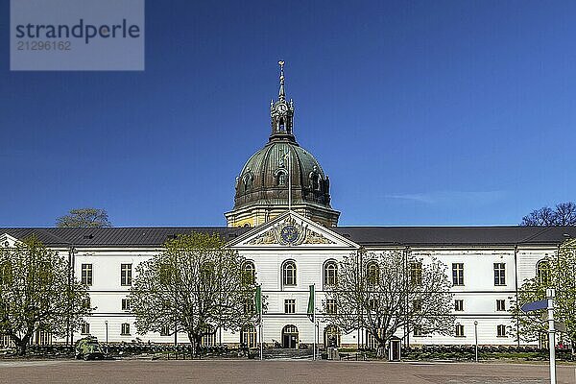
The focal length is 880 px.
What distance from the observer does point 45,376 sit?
152 feet

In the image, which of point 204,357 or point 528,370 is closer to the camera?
point 528,370

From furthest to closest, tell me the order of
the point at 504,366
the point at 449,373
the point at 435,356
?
the point at 435,356
the point at 504,366
the point at 449,373

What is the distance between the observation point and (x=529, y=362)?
6788cm

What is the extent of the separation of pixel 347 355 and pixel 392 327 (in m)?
6.95

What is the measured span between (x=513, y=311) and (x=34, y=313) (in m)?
41.9

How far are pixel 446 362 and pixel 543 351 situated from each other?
13.3 meters

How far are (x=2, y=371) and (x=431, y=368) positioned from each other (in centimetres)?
2790

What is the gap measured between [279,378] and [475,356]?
3099 cm

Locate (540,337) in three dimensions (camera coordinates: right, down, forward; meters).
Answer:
(22.56, 12.97, 78.62)

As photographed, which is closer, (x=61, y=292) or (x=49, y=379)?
(x=49, y=379)

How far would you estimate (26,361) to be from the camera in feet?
219

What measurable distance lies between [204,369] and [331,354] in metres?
20.3

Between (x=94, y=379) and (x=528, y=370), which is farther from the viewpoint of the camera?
(x=528, y=370)

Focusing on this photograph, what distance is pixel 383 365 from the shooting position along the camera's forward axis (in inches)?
2510

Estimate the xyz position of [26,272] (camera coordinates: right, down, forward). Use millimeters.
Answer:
(-23447, 7185, 79000)

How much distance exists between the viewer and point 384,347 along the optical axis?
3073 inches

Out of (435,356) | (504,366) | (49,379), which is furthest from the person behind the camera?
(435,356)

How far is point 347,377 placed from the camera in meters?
46.7

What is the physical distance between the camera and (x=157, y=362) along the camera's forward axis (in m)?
64.9

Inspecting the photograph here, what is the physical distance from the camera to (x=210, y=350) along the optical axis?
257 feet

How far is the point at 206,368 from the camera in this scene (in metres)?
56.8

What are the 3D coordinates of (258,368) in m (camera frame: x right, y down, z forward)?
(-1.90, 11.45, 57.31)
